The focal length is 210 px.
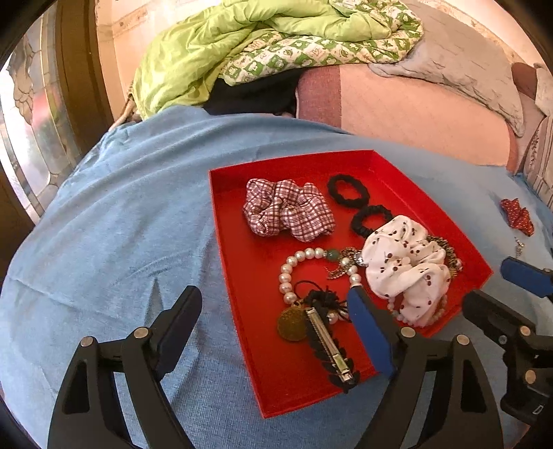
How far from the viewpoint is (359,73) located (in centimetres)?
37.4

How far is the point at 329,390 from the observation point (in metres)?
0.091

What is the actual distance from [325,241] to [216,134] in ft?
0.956

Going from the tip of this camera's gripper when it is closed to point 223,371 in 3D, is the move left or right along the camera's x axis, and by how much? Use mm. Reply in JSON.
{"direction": "left", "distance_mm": 35}

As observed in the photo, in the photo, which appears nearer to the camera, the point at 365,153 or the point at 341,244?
the point at 341,244

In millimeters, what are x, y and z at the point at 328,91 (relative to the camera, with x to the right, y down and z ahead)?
(125, -326, 409)

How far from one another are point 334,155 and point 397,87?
342 millimetres

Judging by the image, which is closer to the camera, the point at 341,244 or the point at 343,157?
the point at 341,244

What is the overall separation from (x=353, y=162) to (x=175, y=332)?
0.292m

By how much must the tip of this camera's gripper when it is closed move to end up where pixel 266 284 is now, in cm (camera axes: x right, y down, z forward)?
(-0.7, 0.9, 3.8)

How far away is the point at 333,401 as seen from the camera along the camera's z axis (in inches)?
4.06

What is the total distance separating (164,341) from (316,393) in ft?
0.334

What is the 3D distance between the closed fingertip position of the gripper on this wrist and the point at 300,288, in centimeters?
4.2

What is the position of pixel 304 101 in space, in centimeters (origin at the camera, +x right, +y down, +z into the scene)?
(7.3, -32.1, 45.2)

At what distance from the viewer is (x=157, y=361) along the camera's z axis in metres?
0.057

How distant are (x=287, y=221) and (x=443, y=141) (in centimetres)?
53.7

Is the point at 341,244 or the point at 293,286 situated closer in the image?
the point at 293,286

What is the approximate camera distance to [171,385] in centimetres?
10.6

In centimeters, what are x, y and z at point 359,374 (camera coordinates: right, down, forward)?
(4.5, 7.7, 8.8)

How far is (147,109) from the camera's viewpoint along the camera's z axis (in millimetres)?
423

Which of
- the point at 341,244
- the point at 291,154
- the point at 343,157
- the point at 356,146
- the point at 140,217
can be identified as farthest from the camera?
the point at 356,146

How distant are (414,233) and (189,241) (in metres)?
0.213

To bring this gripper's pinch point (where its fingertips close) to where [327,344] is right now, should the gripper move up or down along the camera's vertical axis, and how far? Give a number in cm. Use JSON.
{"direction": "down", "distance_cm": 3.0}

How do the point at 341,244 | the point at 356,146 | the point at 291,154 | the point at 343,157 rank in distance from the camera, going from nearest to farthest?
the point at 341,244 < the point at 343,157 < the point at 291,154 < the point at 356,146

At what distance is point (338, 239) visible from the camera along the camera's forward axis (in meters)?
0.200

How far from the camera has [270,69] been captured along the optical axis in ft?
1.313

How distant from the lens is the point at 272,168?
0.252 metres
